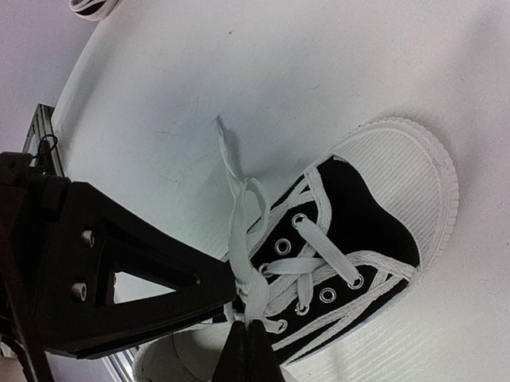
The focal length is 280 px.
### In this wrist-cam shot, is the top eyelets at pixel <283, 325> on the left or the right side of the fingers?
right

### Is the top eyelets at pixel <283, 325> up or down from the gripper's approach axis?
down

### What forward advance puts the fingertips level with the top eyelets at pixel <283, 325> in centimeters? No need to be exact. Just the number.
2

